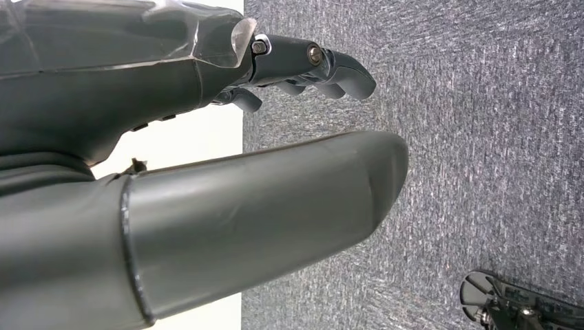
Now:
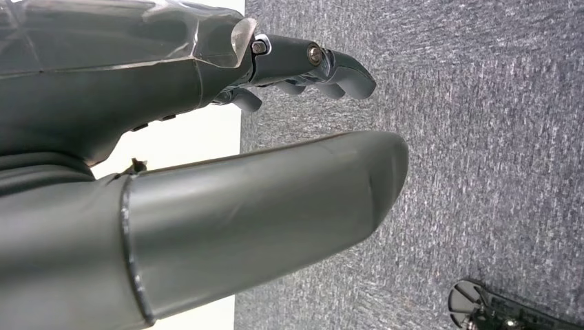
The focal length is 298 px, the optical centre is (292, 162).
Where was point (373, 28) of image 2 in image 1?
[372, 22]
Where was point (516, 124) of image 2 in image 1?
[521, 107]
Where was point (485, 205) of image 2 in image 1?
[493, 193]
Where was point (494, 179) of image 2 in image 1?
[501, 166]
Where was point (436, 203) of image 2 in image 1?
[443, 194]
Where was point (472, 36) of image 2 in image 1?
[472, 23]
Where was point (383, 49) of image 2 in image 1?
[383, 42]
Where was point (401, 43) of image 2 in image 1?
[401, 35]
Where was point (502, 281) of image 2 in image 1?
[515, 270]
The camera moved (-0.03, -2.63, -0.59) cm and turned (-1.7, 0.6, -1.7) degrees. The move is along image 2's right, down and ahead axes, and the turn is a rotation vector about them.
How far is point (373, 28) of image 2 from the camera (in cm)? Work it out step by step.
Same point in image 1: (372, 22)
Lens distortion: small
Corrected for the turn = (372, 22) rotated by (1.7, -0.6, 1.7) degrees = (374, 14)
Shift in y = 14 − 28 = -14 px
Pixels from centre = 14 − 162 = -148 px
Depth = (focal length × move down − pixels from centre × move ahead) / shift = (298 × (-2.63) − (-148) × (-0.59)) / (-14) = (-783.74 − 87.32) / (-14) = -871.06 / (-14) = 62.2 cm
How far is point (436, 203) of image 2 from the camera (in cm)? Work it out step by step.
Same point in image 1: (443, 194)
Lens distortion: small
Corrected for the turn = (443, 194) rotated by (1.7, -0.6, 1.7) degrees = (438, 189)
Shift in y = 189 − 203 = -14 px
Pixels from centre = 189 − 162 = 27 px
Depth = (focal length × move down − pixels from centre × move ahead) / shift = (298 × (-2.63) − 27 × (-0.59)) / (-14) = (-783.74 − (-15.93)) / (-14) = -767.81 / (-14) = 54.8 cm
